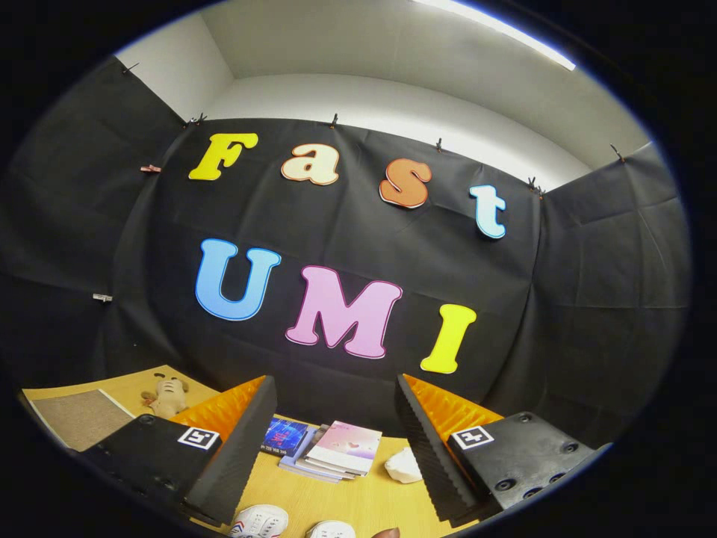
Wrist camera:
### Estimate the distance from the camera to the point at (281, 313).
83.0 centimeters

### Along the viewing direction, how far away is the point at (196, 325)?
82.3 centimeters

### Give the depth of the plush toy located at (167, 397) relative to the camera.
46.6 centimeters

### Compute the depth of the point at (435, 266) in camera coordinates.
88.1 centimeters

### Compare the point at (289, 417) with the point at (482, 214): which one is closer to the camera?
the point at (289, 417)

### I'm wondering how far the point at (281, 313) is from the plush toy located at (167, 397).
53.6 centimeters

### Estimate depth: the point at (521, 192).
96.9 centimeters

